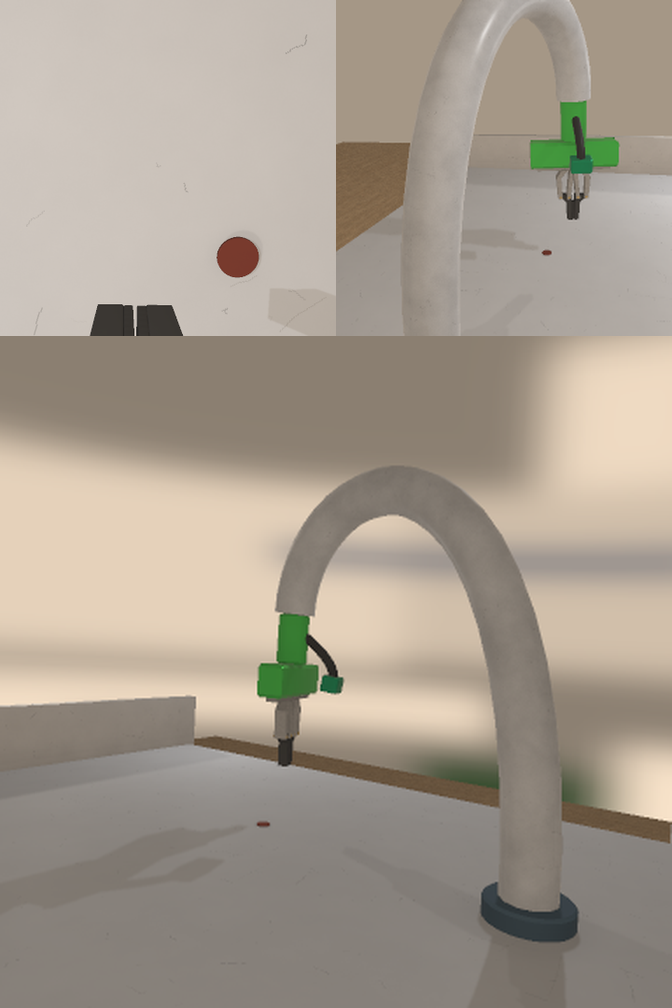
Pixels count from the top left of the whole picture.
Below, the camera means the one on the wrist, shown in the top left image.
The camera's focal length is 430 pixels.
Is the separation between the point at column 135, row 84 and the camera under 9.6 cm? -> No.
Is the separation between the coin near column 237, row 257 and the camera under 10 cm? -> No.
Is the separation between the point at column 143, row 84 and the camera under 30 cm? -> Yes.
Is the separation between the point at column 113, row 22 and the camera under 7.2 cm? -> No.
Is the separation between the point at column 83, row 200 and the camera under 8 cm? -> No.
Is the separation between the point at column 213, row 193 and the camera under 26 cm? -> Yes.
